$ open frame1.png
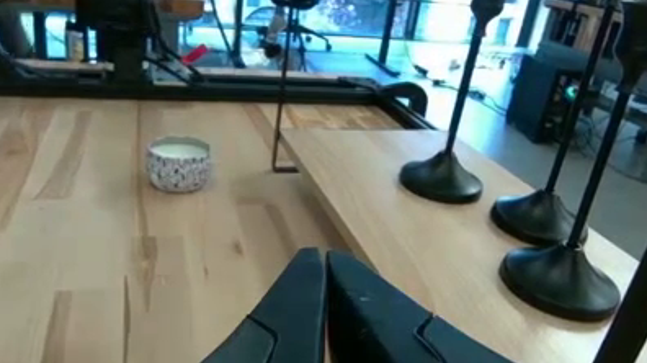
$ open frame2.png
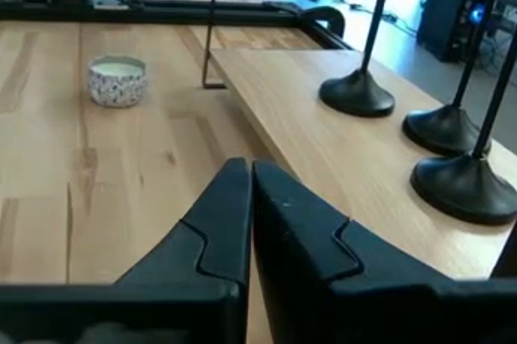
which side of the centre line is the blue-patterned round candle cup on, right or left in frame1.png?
left
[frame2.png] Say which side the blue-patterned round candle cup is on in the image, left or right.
left
